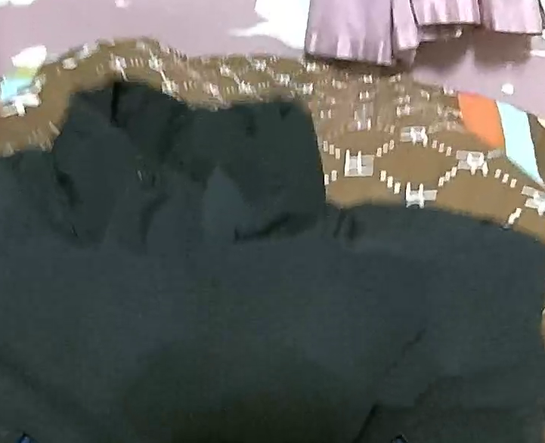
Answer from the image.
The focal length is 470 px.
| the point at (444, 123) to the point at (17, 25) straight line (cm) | 116.4 |
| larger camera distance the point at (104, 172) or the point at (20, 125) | point at (20, 125) |
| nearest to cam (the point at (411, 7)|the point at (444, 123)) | point at (444, 123) |
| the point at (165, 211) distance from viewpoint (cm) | 32.5 |
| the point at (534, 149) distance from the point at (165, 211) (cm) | 62.0 |
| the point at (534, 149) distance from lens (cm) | 66.7 |
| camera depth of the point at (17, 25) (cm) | 108.5 |
